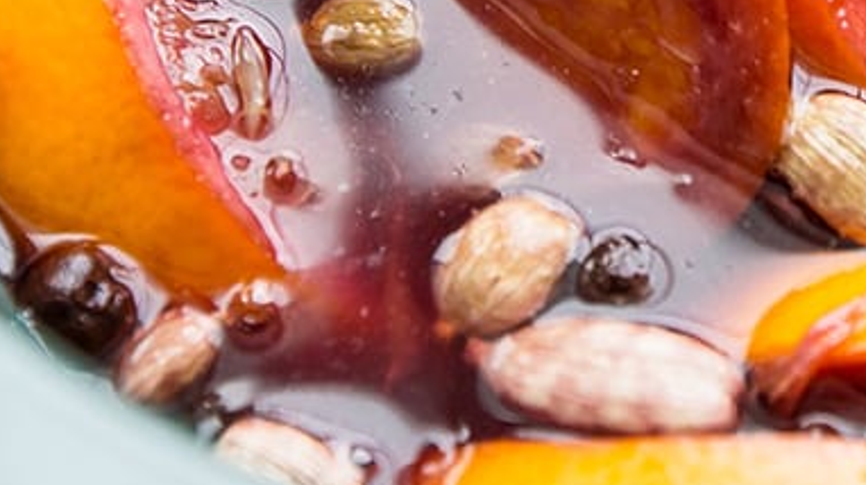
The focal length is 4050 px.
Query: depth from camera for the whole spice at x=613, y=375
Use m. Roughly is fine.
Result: 0.29 m.
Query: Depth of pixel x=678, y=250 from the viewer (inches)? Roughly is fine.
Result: 12 in.
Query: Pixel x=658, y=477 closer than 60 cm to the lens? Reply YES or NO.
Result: YES.
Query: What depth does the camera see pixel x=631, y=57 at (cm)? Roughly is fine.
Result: 31 cm.
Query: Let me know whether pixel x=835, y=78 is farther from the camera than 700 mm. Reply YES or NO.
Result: NO.
